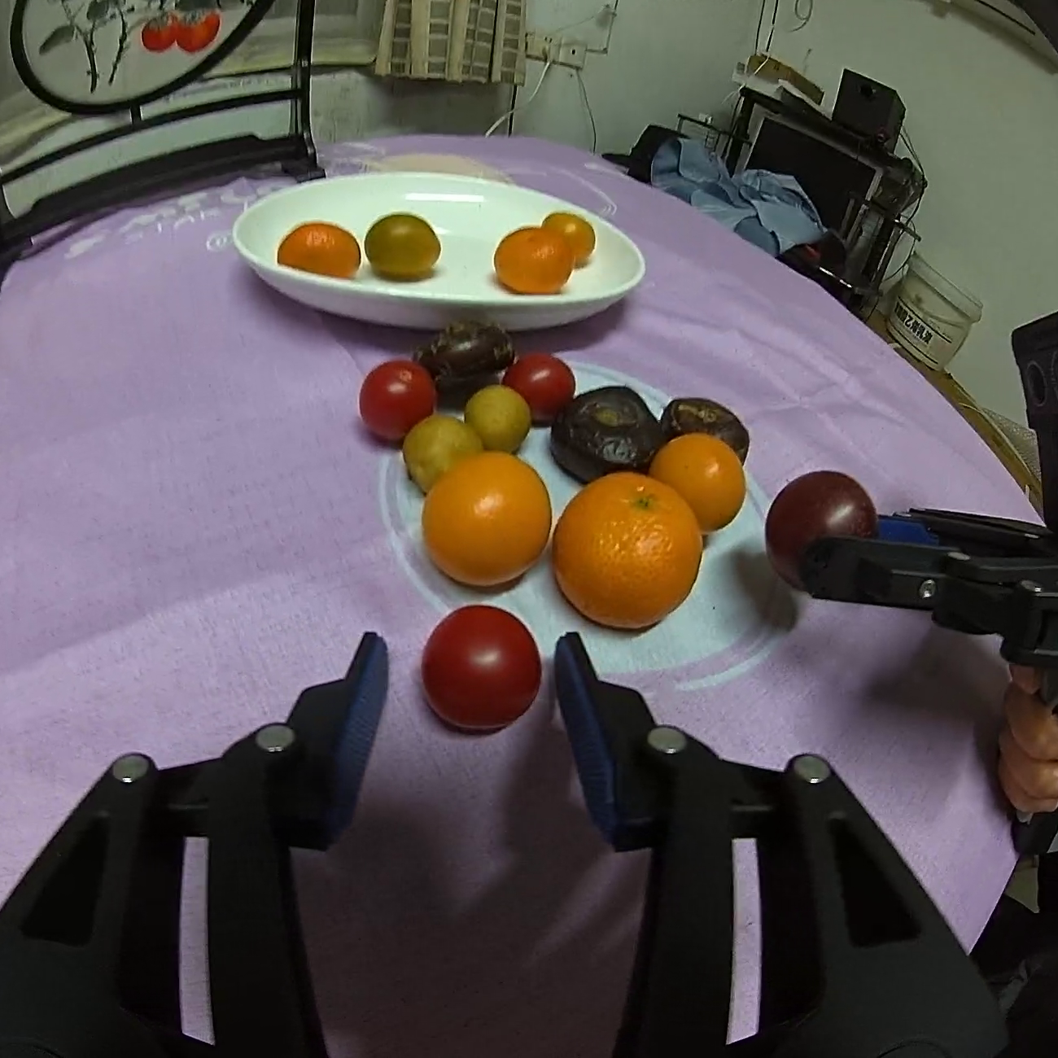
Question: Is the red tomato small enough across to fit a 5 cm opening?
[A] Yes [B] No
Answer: [A] Yes

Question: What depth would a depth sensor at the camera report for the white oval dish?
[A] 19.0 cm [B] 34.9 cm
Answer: [A] 19.0 cm

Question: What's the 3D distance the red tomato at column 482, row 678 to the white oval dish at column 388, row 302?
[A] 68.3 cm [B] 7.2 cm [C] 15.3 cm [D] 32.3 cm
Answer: [C] 15.3 cm

